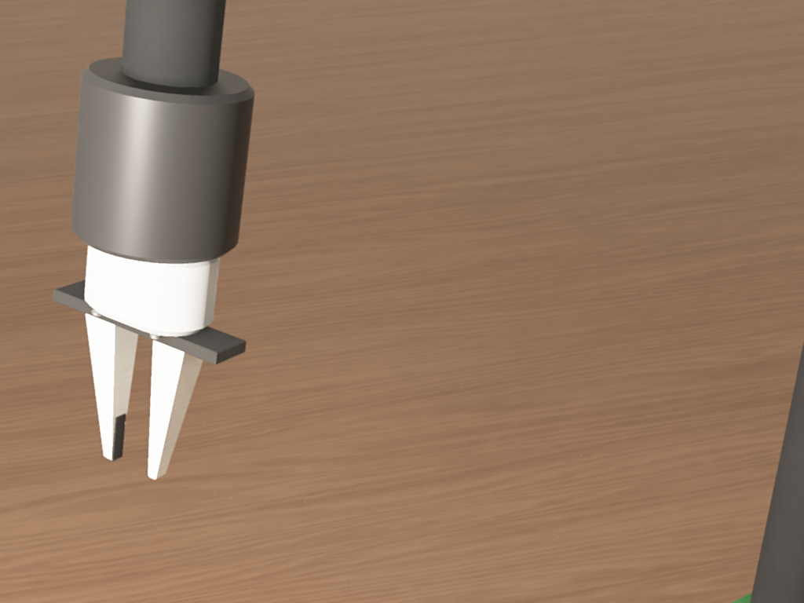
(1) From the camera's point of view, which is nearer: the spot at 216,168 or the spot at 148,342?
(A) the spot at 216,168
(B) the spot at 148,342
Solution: (A)
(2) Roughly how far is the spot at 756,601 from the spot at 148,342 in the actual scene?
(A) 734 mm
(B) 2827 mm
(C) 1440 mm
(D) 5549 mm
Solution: (A)
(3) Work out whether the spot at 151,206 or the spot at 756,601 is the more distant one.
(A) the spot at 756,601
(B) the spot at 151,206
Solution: (A)
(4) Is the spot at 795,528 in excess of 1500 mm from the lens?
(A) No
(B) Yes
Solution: (A)
